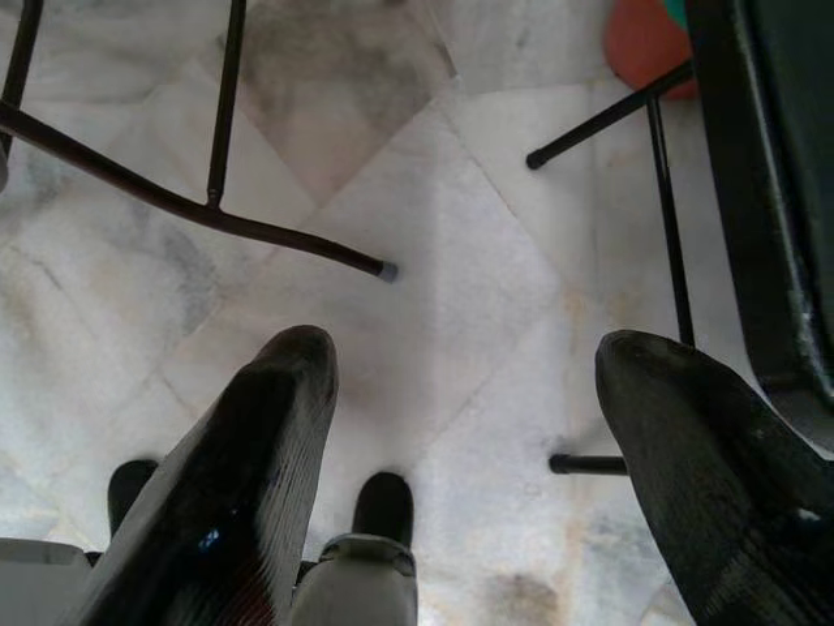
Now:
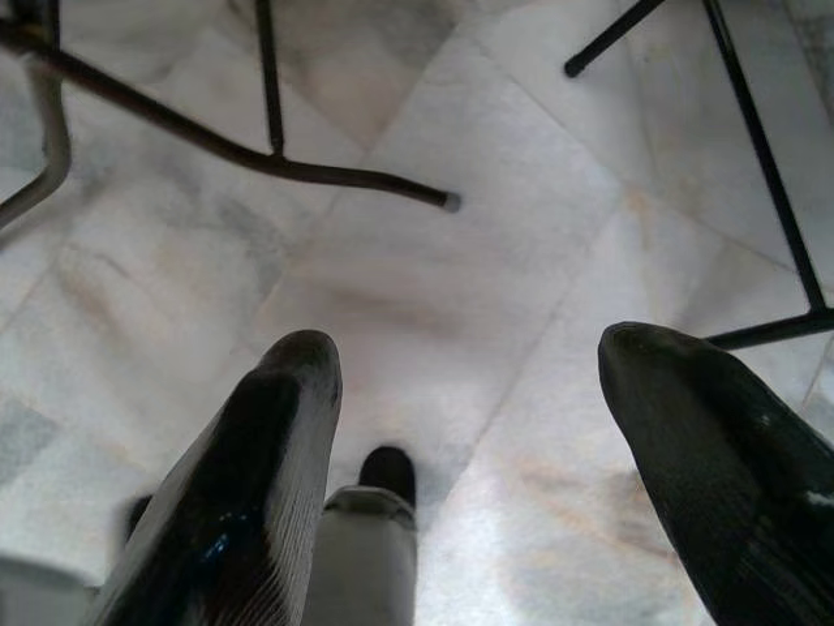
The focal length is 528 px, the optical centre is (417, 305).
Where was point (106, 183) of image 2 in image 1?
[61, 192]
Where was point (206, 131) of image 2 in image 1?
[136, 175]
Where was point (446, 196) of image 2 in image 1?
[383, 266]
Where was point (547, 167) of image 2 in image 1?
[491, 253]
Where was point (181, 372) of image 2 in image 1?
[91, 393]
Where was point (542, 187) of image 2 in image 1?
[482, 272]
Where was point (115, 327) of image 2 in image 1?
[36, 337]
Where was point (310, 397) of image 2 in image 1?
on the gripper
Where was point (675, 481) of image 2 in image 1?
on the gripper
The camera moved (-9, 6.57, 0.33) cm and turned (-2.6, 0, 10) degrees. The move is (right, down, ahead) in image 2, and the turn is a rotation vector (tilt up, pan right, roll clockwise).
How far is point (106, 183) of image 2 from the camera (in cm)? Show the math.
Same point in image 1: (61, 192)
Lens distortion: small
Without the rotation = (61, 192) rotated by (2.6, 0, -10) degrees = (42, 231)
Disparity in x = 42 − 106 = -64 px
Pixels from centre = 42 − 417 = -375 px
Depth = (focal length × move right − pixels from centre × move ahead) / disparity = (528 × (-9) − (-375) × 0.33) / (-64) = (-4752 − (-123.75)) / (-64) = -4628.25 / (-64) = 72.3 cm
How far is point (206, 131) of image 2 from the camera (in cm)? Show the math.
Same point in image 1: (136, 175)
Lens distortion: small
Without the rotation = (136, 175) rotated by (2.6, 0, -10) degrees = (113, 201)
Disparity in x = 113 − 206 = -93 px
Pixels from centre = 113 − 417 = -304 px
Depth = (focal length × move right − pixels from centre × move ahead) / disparity = (528 × (-9) − (-304) × 0.33) / (-93) = (-4752 − (-100.32)) / (-93) = -4651.68 / (-93) = 50.0 cm
